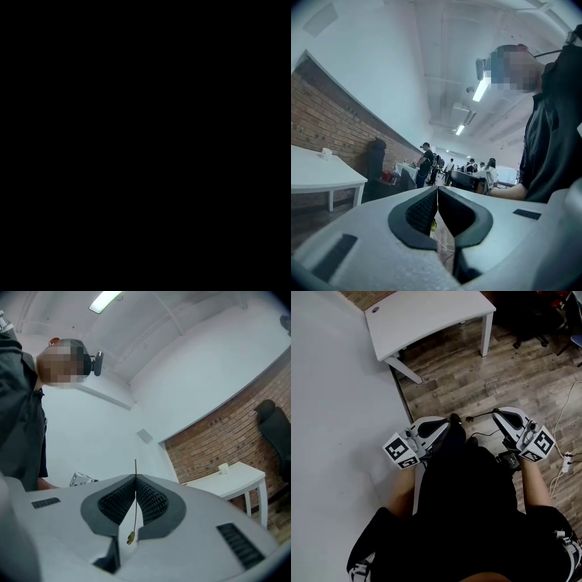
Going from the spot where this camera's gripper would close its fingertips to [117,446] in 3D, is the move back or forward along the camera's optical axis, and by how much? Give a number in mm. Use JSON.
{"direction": "forward", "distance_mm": 831}

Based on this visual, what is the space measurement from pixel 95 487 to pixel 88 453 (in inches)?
30.00

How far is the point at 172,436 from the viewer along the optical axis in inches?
47.78

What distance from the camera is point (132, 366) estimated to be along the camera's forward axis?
1.703m

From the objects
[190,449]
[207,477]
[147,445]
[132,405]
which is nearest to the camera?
[207,477]

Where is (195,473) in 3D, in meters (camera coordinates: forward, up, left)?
(1.020, -0.493, -0.665)

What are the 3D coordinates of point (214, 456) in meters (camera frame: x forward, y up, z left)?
(0.913, -0.244, -0.851)

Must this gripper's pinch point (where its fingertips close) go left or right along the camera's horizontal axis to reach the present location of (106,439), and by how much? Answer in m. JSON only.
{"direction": "left", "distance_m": 0.404}

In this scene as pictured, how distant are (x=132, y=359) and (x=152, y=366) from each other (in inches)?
19.71

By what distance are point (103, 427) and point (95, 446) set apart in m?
0.265

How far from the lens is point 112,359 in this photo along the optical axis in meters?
1.443

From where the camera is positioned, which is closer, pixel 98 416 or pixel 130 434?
pixel 98 416

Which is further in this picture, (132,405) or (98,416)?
(132,405)

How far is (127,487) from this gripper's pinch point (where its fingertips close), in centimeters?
2.4

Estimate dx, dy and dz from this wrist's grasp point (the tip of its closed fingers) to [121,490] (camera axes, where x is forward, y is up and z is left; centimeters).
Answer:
(-3.1, -0.4, 0.7)

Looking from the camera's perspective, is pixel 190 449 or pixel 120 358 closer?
pixel 190 449

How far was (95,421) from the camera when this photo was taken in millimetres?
881

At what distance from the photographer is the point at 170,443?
51.95 inches

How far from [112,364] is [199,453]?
96.14 inches

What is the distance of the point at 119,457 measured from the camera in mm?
880

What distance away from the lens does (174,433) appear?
113.6 centimetres

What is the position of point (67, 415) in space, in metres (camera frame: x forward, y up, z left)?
(0.648, 0.206, 0.776)

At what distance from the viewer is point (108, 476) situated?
688 mm

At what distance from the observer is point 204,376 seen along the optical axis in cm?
92.4

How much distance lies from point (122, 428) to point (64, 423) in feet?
2.349

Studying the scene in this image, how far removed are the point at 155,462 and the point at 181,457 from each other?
376mm

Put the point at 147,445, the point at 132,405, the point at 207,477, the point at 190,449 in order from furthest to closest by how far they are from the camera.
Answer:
the point at 132,405 → the point at 147,445 → the point at 190,449 → the point at 207,477
